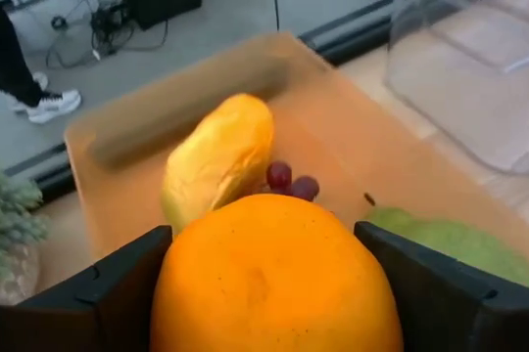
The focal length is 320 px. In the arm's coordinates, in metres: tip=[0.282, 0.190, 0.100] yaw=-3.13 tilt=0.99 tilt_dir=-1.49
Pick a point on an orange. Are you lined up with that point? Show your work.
Orange: pixel (273, 279)
Spot straight below the gripper: (261, 234)
Gap right in the image ≈ 0.002 m
Gap up in the image ≈ -0.025 m
Image right, in the arm's axes = (cos(yaw), sin(yaw)) = (cos(-3.13), sin(-3.13)) = (-1.000, -0.012)
Image up, in the arm's axes = (-sin(yaw), cos(yaw)) = (0.012, -1.000)
Move = gap right · image right + gap up · image up = 0.002 · (-1.000, -0.012) + (-0.025) · (0.012, -1.000) = (-0.002, 0.025) m
Target = tip + move = (0.282, 0.190) + (-0.002, 0.025) = (0.280, 0.215) m
Distance to move = √((-0.002)² + 0.025²) = 0.025 m
Lined up (within 0.02 m)? 0.025 ≥ 0.02, so no
